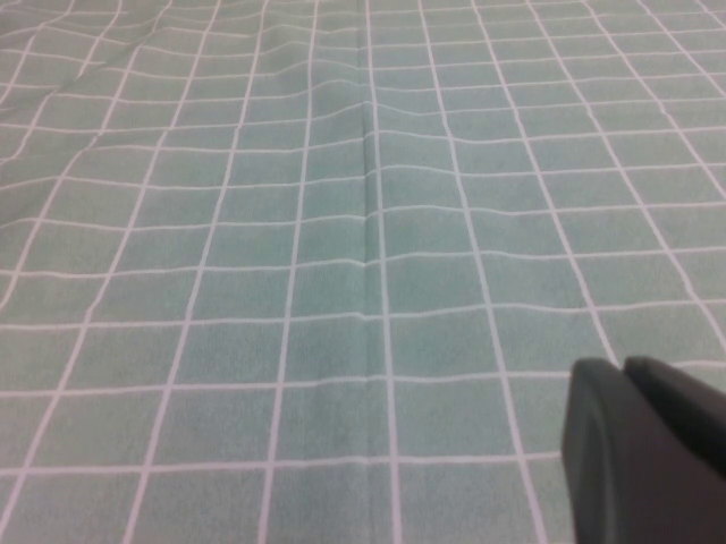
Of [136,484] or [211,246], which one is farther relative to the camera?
[211,246]

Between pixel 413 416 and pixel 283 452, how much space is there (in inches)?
2.05

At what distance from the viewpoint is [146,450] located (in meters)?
0.27

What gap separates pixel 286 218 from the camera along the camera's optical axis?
0.38 m

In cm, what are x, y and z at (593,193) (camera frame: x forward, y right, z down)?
(37.4, 13.0, -4.7)

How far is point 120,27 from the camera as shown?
0.59 m

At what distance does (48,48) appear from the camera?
56.9 centimetres

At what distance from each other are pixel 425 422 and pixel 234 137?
26.0 centimetres

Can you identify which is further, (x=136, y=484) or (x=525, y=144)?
(x=525, y=144)

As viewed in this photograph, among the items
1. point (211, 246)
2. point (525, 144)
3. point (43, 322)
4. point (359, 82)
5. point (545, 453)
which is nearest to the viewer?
point (545, 453)

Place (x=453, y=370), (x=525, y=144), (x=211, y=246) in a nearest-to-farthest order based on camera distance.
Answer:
(x=453, y=370) < (x=211, y=246) < (x=525, y=144)

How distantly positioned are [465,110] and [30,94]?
1.045 ft

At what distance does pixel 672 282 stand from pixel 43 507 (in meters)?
0.28

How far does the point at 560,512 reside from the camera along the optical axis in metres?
0.19

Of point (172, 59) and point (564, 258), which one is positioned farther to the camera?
point (172, 59)

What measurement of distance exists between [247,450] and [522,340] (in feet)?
0.40

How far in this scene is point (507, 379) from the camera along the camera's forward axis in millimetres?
278

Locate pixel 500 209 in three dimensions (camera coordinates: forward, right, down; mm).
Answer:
(368, 79, -38)

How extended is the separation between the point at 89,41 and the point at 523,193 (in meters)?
0.40

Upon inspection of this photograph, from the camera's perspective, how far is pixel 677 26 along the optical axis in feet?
1.73

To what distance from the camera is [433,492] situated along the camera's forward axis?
24.1cm

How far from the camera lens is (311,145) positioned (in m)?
0.43

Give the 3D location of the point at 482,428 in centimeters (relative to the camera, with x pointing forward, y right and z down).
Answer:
(26.0, 4.9, 5.7)
